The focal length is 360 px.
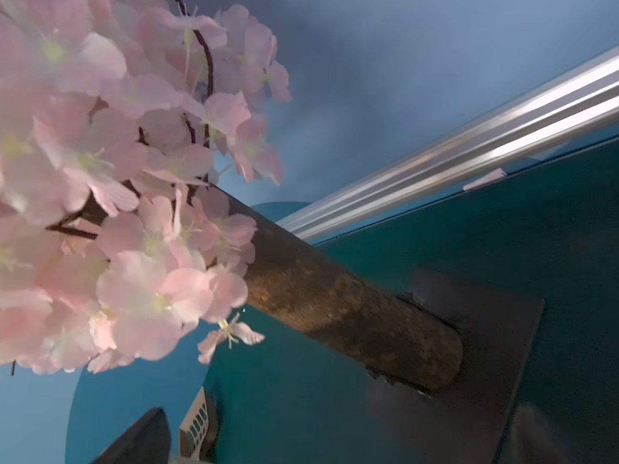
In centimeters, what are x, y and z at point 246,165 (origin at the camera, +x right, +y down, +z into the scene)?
(-3.1, -3.1, 18.2)

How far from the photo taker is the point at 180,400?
2.399 ft

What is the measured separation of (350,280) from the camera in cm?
25.7

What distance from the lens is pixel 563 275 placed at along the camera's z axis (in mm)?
267

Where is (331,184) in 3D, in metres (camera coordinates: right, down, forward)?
(0.032, -0.061, 0.490)

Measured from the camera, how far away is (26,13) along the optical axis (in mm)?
118

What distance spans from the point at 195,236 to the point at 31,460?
0.679 m

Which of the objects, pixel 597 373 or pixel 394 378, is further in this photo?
pixel 394 378

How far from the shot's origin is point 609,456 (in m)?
0.201

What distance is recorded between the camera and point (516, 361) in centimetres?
26.6

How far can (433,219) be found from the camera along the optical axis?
414mm

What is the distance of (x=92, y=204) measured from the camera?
0.519 feet

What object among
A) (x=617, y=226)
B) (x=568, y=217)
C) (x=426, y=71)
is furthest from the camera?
(x=426, y=71)

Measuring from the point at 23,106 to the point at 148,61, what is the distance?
5.7cm

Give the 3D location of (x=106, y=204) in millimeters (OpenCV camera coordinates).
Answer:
(-70, -9, 129)

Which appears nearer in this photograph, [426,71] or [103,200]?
[103,200]

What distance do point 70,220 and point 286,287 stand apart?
119mm

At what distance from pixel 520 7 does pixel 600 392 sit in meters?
0.253

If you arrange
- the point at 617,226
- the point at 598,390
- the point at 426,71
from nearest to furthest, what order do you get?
the point at 598,390 < the point at 617,226 < the point at 426,71

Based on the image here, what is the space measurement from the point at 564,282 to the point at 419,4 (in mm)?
229

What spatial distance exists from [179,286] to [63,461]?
67.3 cm

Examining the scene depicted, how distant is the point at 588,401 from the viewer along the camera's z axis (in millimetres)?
221

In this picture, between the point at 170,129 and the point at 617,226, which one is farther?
the point at 617,226
